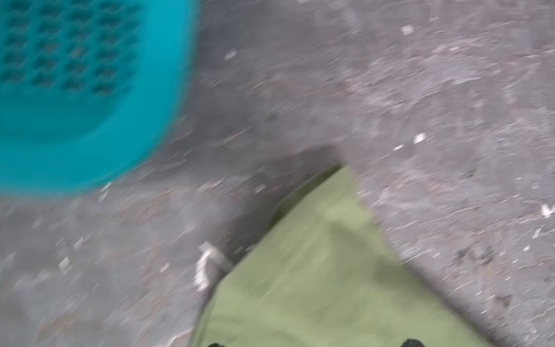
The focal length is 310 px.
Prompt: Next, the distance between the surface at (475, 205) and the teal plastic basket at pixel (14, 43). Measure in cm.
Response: 29.8 centimeters

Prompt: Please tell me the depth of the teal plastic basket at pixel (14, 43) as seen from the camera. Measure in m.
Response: 0.193 meters

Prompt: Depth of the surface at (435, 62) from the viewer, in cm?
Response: 21.1 centimeters

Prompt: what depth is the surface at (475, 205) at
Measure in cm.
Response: 20.5 centimeters

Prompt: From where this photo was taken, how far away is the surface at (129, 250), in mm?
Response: 194 millimeters

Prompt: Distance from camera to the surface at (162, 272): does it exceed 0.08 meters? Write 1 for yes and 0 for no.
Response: 1

